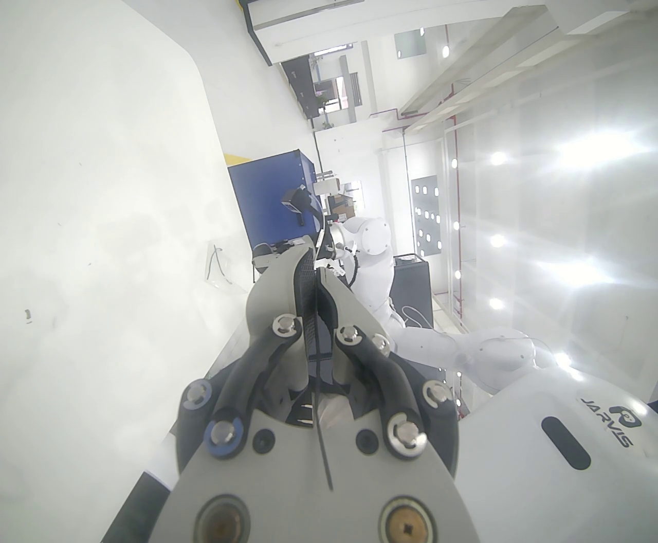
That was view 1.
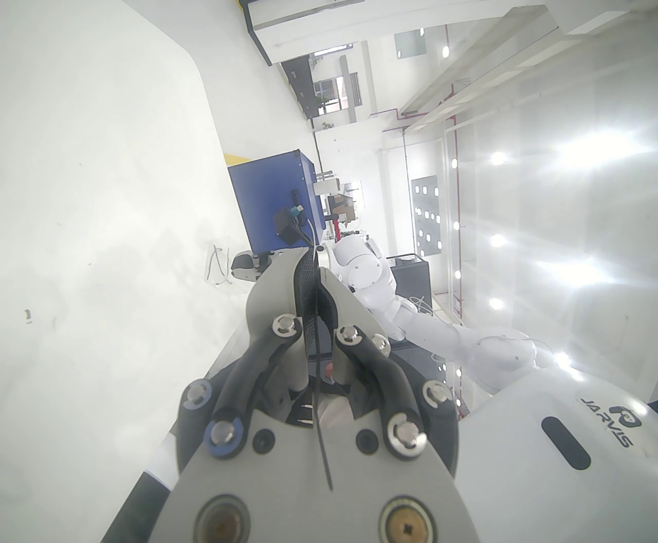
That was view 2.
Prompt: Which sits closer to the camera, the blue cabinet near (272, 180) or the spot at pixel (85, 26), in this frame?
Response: the spot at pixel (85, 26)

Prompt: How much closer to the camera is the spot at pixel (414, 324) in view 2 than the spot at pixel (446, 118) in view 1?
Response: 5.14 meters

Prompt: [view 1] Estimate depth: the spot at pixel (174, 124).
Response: 0.43 meters

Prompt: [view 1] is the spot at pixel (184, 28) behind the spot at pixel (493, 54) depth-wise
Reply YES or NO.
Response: NO

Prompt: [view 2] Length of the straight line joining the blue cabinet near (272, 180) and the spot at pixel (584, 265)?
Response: 4.54 meters

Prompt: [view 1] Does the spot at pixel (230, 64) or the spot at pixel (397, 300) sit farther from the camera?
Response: the spot at pixel (230, 64)

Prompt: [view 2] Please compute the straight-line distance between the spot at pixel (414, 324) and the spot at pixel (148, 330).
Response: 0.53 meters

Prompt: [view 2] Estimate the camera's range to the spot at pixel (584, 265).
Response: 3.21 meters

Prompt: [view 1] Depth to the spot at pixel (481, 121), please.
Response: 4.59 meters

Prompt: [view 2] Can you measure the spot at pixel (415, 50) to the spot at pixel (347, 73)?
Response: 1.53 meters

